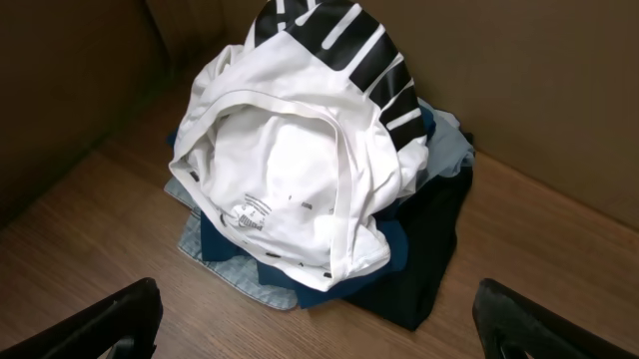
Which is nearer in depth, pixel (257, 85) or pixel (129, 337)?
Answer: pixel (129, 337)
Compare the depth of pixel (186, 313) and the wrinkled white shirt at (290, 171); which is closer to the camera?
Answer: wrinkled white shirt at (290, 171)
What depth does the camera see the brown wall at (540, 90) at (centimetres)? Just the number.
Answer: 32.6
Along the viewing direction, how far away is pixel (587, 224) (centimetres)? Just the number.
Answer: 40.1
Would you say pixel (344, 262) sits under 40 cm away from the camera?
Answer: yes
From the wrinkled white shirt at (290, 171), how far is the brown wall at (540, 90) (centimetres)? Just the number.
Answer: 26.8
